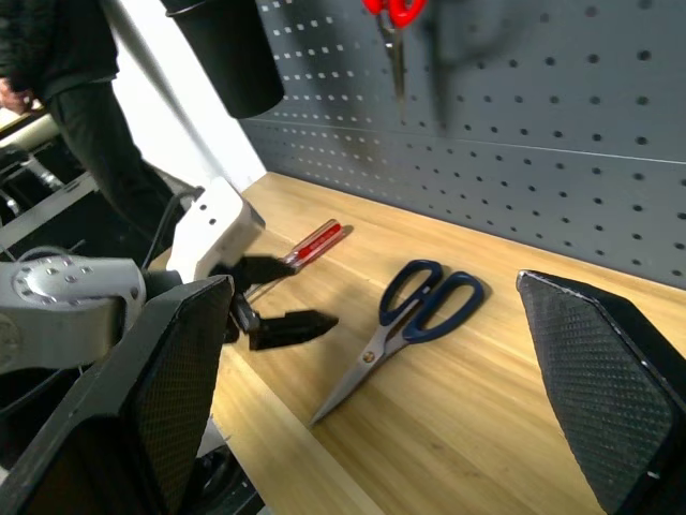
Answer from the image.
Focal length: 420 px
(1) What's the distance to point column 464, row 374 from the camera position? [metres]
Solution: 0.310 metres
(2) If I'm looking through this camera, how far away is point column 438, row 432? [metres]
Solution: 0.289 metres
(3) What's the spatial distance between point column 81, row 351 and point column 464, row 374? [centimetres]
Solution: 26.1 centimetres
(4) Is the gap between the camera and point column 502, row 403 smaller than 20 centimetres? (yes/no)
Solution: No
